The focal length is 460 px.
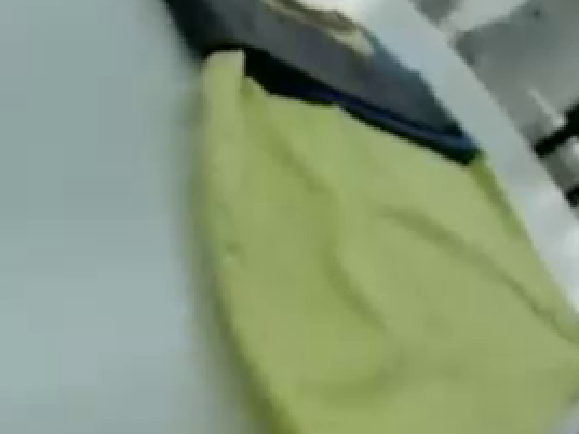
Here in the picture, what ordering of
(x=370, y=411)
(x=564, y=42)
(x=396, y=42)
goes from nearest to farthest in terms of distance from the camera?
1. (x=370, y=411)
2. (x=396, y=42)
3. (x=564, y=42)

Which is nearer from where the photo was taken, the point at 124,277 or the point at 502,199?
the point at 124,277

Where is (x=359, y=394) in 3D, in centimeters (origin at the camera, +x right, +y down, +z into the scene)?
(2.6, 6.6, 16.1)

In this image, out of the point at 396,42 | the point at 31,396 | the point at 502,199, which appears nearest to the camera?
the point at 31,396

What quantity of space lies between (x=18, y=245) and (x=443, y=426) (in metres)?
0.18

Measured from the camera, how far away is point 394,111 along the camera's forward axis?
0.35 meters

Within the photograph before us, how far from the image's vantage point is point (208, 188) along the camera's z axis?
0.18 meters

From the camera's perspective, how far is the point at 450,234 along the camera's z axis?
0.29 meters

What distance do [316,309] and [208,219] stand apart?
5.4 cm

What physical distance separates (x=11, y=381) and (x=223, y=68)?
0.17 m

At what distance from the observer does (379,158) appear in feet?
0.95

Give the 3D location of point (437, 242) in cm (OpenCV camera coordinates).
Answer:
(9.2, 1.4, 27.6)

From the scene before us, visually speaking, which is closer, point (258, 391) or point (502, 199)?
point (258, 391)

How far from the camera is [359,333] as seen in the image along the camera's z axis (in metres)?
0.18

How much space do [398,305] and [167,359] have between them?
11.8 centimetres

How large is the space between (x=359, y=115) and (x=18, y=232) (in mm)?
237

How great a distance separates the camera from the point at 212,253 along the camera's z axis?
16.3 cm

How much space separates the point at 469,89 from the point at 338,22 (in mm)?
384

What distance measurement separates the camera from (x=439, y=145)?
1.233 feet

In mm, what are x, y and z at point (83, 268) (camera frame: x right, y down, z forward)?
(-63, 14, 130)

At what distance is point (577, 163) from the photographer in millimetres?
1913

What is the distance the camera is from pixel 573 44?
3794 mm
